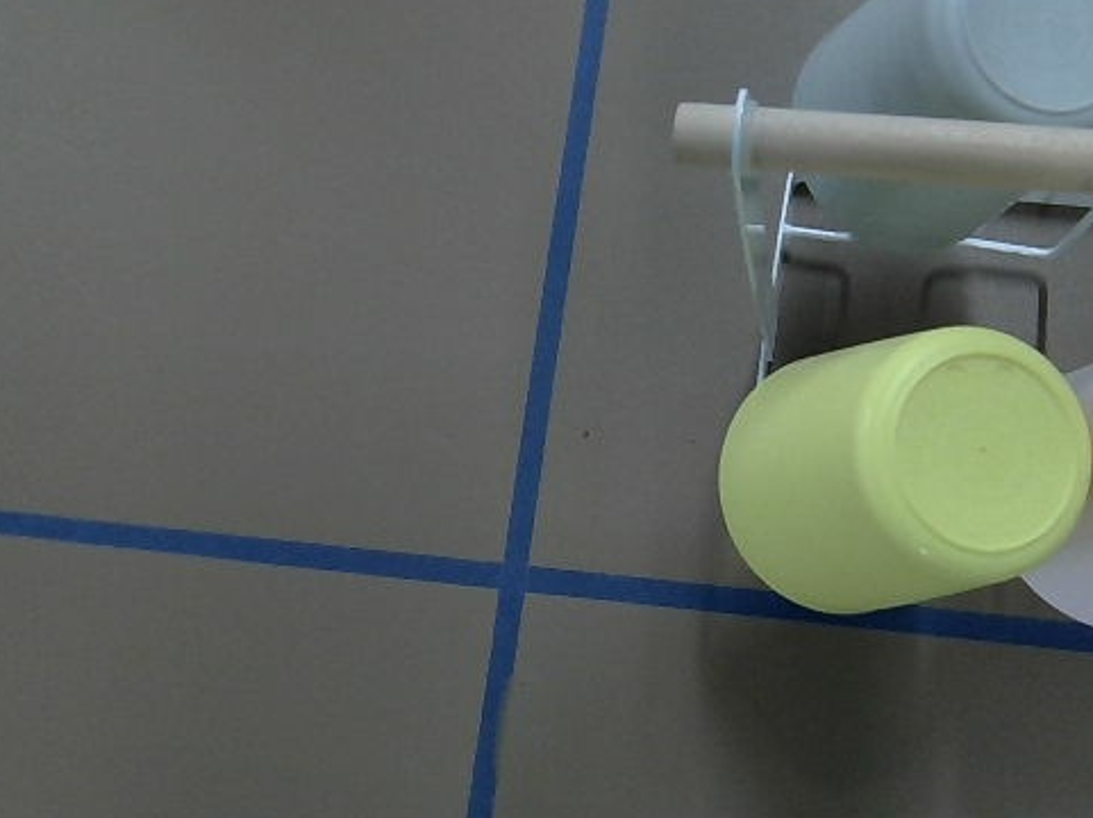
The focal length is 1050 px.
Input: Does the cup at <907, 469> surpass 4.7 cm in width?
(A) Yes (B) No
Output: (A) Yes
